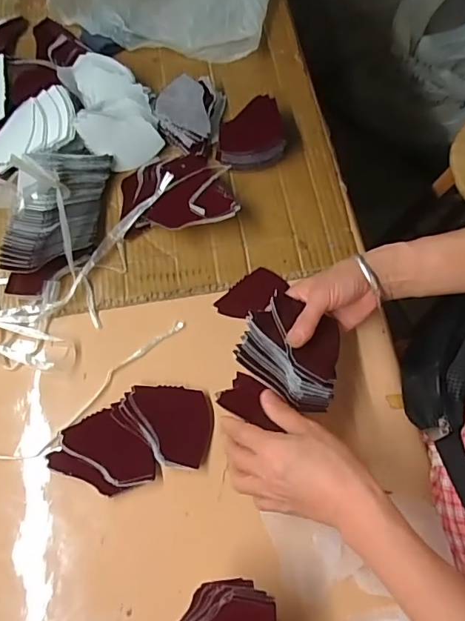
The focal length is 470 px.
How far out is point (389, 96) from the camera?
1487 mm

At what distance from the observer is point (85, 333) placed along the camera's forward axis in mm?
541

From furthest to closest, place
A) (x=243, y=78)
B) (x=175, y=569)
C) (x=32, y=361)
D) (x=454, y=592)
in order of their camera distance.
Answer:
(x=243, y=78) → (x=32, y=361) → (x=175, y=569) → (x=454, y=592)

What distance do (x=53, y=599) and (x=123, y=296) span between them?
0.31 meters

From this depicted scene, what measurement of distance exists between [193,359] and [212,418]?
0.224 ft

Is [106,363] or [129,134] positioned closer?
[106,363]

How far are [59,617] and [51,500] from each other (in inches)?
4.02

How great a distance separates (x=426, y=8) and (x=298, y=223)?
129.5cm

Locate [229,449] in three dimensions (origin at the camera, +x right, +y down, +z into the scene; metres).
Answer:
(-0.004, 0.126, 0.433)

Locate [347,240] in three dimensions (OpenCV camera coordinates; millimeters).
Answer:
(140, -87, 578)

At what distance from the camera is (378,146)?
1.56m

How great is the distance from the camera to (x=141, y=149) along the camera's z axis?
619 millimetres

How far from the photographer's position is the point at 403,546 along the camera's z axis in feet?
1.09

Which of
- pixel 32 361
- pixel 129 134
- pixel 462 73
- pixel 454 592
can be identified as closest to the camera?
pixel 454 592

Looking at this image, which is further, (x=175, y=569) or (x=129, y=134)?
(x=129, y=134)

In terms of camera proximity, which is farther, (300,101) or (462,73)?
(462,73)

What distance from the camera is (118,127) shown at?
0.59 meters

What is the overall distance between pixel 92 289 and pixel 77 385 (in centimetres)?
11.3

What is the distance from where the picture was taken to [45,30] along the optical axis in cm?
70.2

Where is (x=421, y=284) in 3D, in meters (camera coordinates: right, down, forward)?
(0.183, -0.026, 0.461)

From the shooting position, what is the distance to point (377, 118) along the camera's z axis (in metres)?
1.53

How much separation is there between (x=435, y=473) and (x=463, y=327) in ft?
0.46

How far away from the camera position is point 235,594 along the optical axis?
1.259ft
